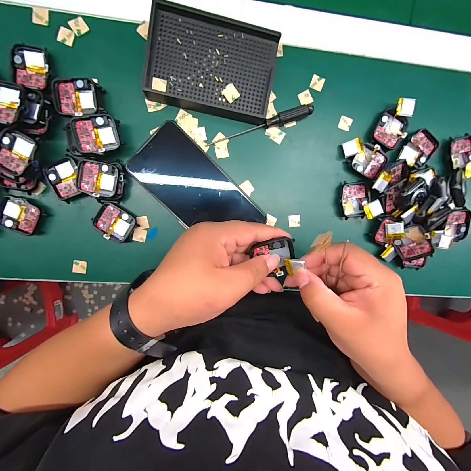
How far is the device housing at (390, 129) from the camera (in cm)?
28.3
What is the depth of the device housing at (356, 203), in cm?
29.2
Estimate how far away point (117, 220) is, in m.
0.26
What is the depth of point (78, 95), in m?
0.24
